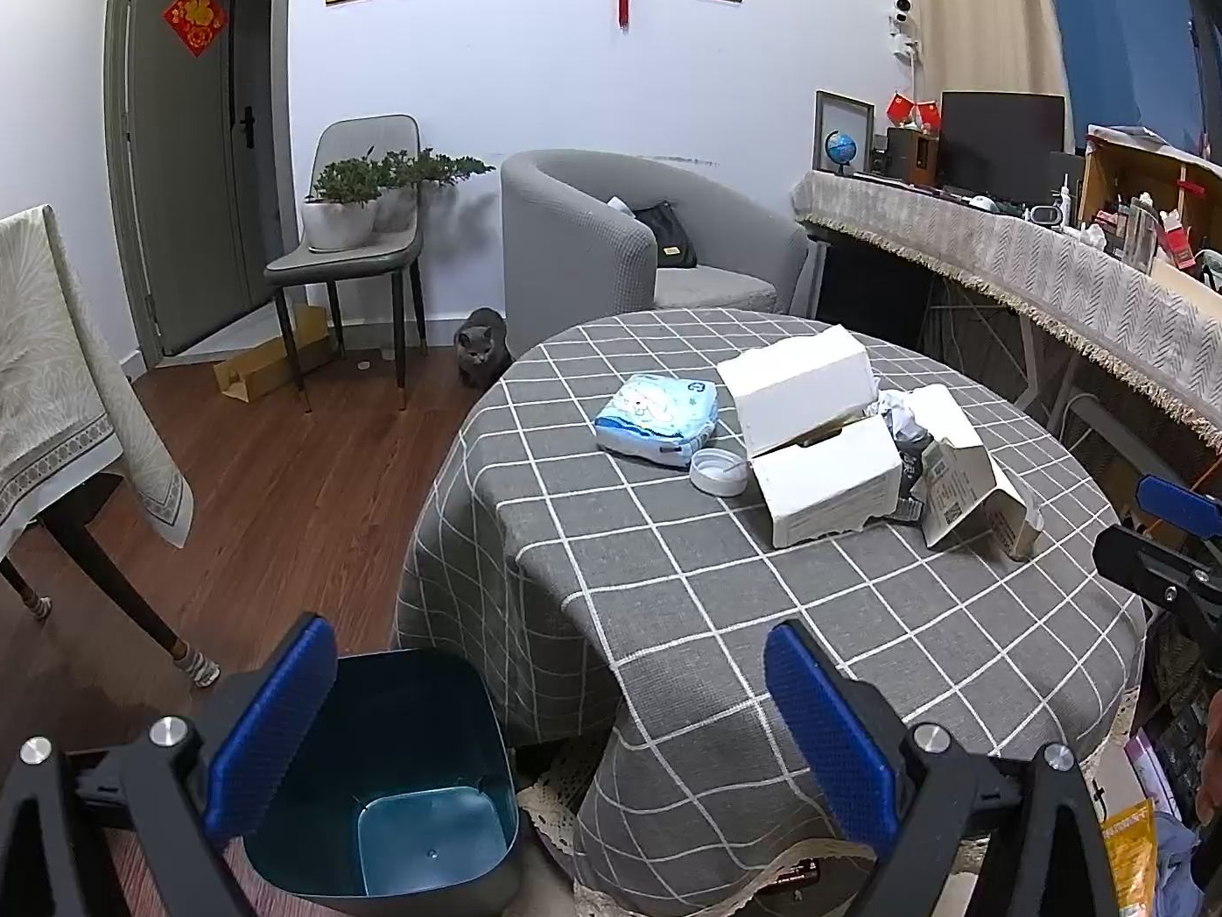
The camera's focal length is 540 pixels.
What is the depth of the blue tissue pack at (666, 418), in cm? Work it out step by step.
Actual size ≈ 6.1 cm
Opposite edges: (608, 403), (715, 432)
Size in the image = sqrt((715 - 608)^2 + (432 - 403)^2) = 111 px
Distance from the camera = focal length * actual size / size in the image = 540 * 6.1 / 111 = 29.7 cm
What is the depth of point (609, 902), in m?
0.25
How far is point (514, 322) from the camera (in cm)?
134.1
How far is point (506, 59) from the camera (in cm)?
130.9
